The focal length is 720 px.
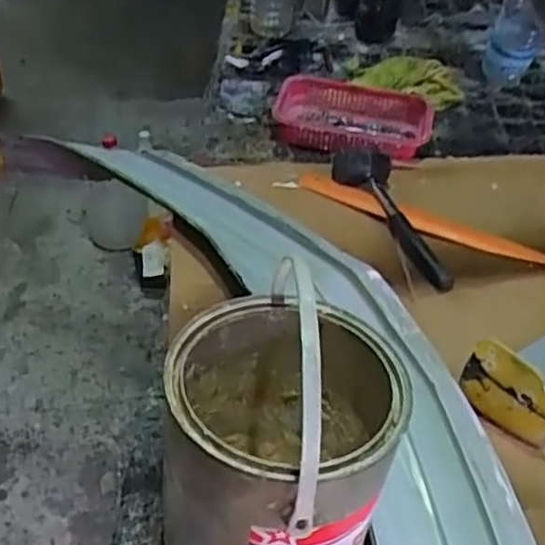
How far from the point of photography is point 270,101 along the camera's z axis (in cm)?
117.3

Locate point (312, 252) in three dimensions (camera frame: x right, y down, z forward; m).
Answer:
(0.046, -0.023, 0.845)

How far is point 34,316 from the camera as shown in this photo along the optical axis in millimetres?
1793

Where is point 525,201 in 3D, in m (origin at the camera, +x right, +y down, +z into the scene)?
(0.341, -0.095, 1.008)

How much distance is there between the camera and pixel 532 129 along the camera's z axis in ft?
3.96

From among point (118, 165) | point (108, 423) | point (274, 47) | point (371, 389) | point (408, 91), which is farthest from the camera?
point (108, 423)

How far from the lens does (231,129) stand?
119.0 cm

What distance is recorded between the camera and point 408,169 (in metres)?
1.05

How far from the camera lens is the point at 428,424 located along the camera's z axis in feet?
2.23

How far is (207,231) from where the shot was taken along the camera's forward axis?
87.1 centimetres

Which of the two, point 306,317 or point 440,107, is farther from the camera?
point 440,107

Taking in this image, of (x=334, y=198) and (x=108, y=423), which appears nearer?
(x=334, y=198)

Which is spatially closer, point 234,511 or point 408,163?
point 234,511

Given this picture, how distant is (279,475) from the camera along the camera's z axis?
418 millimetres

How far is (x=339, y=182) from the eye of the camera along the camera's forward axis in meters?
1.02

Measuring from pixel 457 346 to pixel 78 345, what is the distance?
1.10m

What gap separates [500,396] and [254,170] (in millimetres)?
499

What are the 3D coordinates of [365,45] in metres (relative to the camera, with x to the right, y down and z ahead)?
(0.172, -0.424, 1.392)

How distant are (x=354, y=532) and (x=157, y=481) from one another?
8.80 inches

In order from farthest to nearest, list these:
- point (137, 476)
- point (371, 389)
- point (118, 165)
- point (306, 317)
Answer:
point (118, 165)
point (137, 476)
point (371, 389)
point (306, 317)

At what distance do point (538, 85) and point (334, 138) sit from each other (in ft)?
1.49

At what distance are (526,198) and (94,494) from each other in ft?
3.24

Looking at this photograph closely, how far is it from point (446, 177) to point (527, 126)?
9.93 inches
